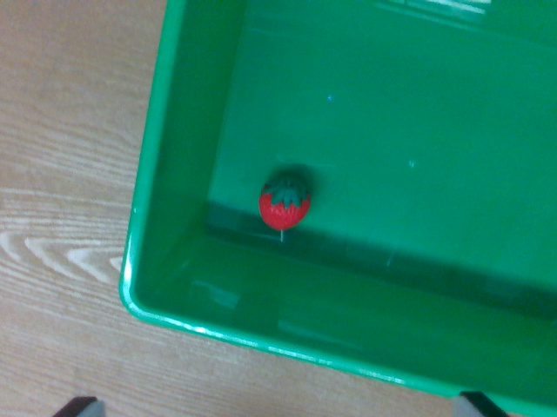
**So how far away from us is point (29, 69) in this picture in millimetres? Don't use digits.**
three hundred seventeen millimetres

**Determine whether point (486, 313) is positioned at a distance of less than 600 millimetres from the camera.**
yes

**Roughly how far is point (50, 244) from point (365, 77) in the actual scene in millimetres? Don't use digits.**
two hundred thirteen millimetres

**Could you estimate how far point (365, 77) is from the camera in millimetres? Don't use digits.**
two hundred ninety millimetres

